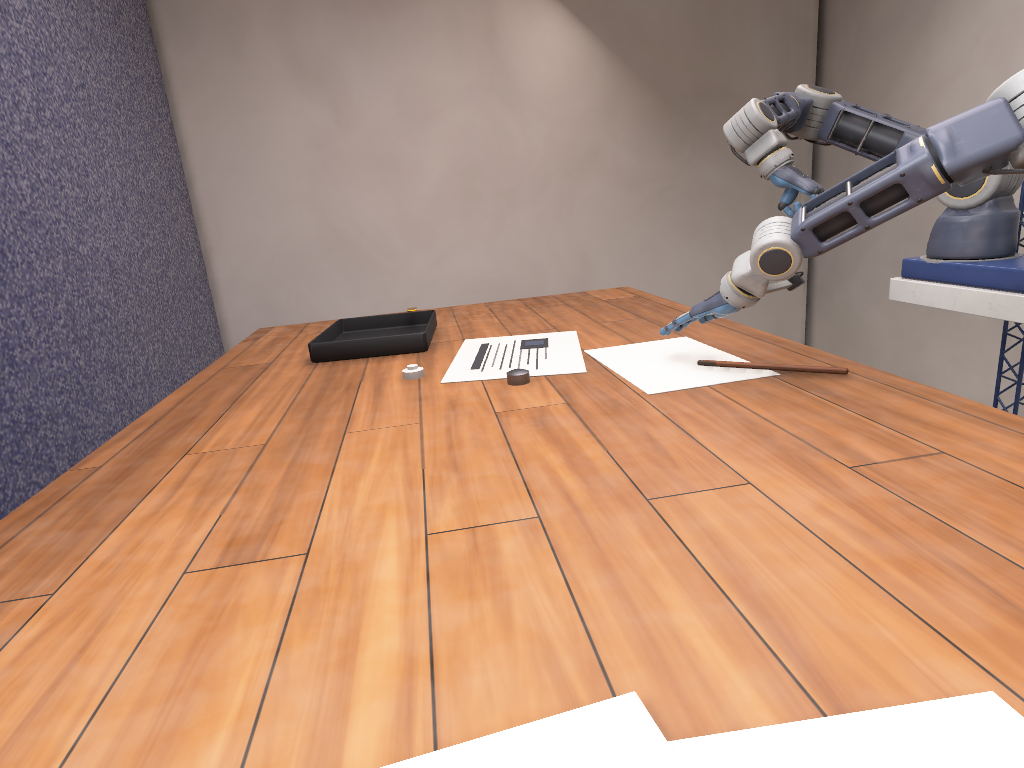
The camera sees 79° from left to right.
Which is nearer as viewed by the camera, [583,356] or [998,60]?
[583,356]

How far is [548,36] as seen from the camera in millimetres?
2286

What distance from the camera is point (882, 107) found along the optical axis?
218.1cm

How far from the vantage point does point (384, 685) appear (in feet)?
1.325

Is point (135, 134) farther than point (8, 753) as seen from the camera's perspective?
Yes

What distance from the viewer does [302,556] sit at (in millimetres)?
571

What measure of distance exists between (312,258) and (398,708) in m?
2.204

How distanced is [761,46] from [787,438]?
227.4 centimetres

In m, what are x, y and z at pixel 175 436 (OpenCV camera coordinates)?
(-0.517, 0.081, 0.949)

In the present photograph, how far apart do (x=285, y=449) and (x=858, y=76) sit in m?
2.460

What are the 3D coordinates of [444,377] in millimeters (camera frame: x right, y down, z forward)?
(-123, -12, 1129)

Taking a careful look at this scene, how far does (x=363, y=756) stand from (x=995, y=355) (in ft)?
7.183

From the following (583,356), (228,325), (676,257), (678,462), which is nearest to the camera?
(678,462)

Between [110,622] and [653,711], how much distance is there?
0.429m

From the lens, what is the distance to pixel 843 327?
99.84 inches

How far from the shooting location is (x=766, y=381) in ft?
3.100

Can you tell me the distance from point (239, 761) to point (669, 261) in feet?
8.142

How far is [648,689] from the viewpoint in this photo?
1.248 feet

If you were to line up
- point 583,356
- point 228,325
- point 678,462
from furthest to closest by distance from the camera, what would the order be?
point 228,325 → point 583,356 → point 678,462

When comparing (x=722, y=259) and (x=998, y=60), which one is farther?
(x=722, y=259)

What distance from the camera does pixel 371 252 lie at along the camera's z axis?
2.389 metres

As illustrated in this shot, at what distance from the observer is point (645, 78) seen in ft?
7.801

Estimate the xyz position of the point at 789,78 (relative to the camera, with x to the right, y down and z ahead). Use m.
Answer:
(1.107, -1.218, 2.462)
